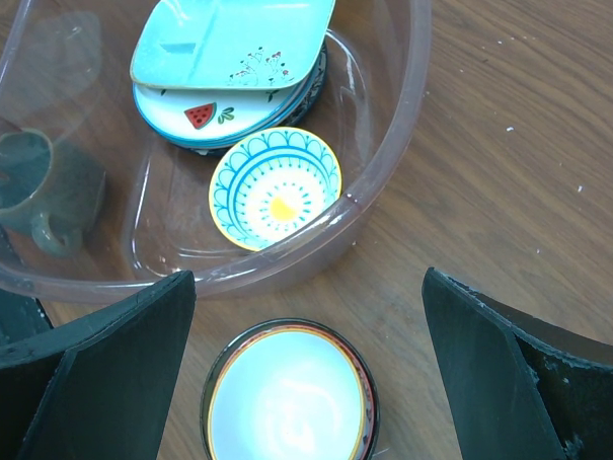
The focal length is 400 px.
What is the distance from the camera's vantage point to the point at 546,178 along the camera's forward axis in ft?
1.211

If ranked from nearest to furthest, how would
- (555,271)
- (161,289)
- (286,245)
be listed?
(161,289), (286,245), (555,271)

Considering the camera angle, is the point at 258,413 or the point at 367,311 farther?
the point at 367,311

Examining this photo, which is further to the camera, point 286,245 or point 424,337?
point 424,337

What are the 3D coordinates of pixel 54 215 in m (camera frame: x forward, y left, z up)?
(0.380, 0.241, 0.014)

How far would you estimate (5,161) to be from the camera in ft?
1.034

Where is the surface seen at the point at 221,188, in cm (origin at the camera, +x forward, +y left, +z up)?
(37.3, 7.9, 3.8)

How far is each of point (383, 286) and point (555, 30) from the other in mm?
337

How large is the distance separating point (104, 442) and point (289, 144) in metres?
0.322

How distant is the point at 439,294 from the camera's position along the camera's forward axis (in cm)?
13.1

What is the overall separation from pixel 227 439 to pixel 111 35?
511 millimetres

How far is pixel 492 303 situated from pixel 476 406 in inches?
1.07

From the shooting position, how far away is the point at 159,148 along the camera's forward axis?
0.461 m

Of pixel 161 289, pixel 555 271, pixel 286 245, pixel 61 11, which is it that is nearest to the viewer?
pixel 161 289

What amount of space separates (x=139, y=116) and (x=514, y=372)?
49.8 centimetres

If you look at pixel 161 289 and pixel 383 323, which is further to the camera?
pixel 383 323

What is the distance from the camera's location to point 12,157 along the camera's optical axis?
0.323 m

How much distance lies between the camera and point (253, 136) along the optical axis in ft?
1.236

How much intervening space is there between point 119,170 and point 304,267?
0.253 metres

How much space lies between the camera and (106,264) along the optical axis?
42.0 cm

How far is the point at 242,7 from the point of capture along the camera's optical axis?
1.369 ft

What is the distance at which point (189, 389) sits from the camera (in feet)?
1.192

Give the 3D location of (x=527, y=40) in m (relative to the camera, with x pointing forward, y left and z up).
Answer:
(0.424, -0.239, 0.206)
